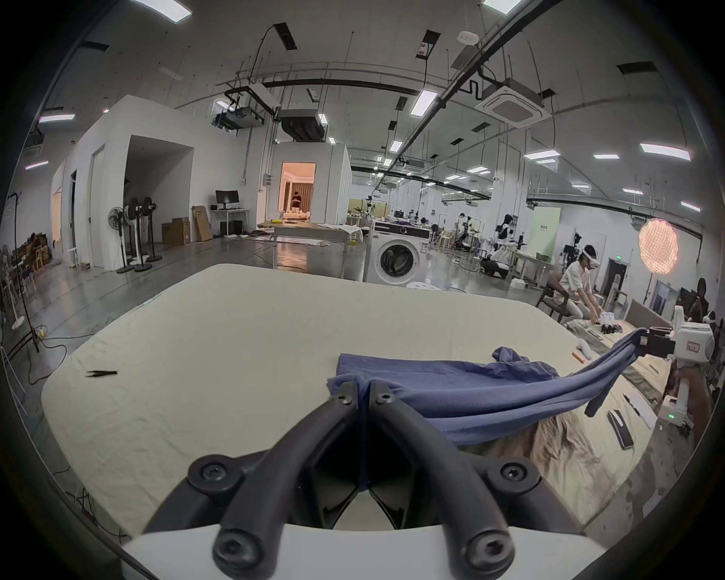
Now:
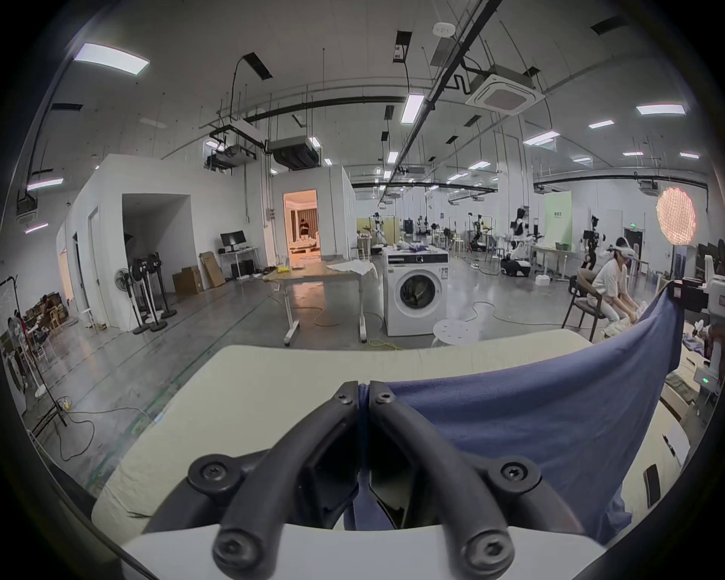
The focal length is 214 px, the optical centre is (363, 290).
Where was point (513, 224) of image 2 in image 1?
[499, 228]
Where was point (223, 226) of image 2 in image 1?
[219, 184]
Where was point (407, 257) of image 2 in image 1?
[392, 227]
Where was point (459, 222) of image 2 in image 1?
[448, 221]
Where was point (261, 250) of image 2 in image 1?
[252, 213]
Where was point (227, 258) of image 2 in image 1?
[218, 215]
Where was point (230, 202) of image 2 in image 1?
[230, 162]
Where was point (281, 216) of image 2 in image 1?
[277, 184]
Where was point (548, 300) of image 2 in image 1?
[519, 300]
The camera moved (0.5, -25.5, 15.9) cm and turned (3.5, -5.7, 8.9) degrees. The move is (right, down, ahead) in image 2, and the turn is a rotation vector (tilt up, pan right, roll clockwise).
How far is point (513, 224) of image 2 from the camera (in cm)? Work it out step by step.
Same point in image 1: (499, 228)
Lens distortion: too large to triangulate
Estimated depth ≈ 396.7 cm
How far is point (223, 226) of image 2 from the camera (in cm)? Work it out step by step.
Same point in image 1: (219, 184)
Lens distortion: too large to triangulate
Estimated depth ≈ 493.7 cm
